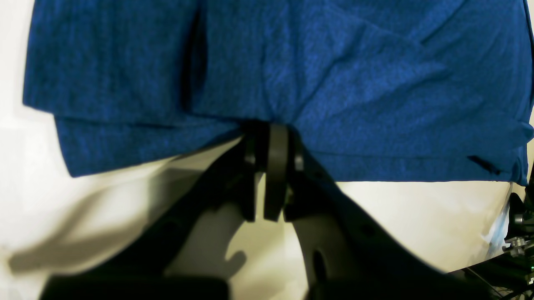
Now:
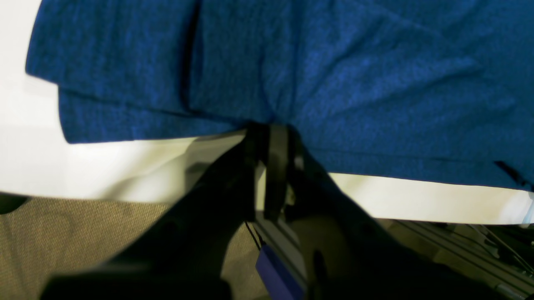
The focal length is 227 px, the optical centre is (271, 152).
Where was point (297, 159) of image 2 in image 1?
on the gripper
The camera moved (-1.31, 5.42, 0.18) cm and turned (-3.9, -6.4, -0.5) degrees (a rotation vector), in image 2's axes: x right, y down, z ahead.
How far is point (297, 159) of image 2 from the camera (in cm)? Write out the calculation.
Same point in image 1: it moves with the camera, so can't triangulate
Depth ≈ 9.1 cm
